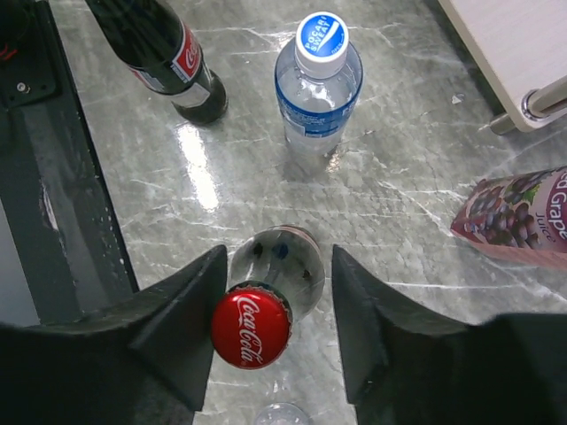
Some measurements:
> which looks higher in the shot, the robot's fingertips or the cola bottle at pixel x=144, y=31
the cola bottle at pixel x=144, y=31
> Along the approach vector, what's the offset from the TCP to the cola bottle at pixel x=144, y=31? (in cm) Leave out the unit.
16.3
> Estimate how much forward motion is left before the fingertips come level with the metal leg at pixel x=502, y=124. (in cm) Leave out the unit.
23.3
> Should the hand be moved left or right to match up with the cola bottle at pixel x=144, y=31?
left
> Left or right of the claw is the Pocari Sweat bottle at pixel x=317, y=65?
right
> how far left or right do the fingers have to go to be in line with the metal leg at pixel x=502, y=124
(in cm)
23.5 right
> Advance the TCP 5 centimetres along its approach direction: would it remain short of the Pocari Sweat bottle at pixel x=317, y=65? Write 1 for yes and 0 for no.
1
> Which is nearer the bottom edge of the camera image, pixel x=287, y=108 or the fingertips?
the fingertips
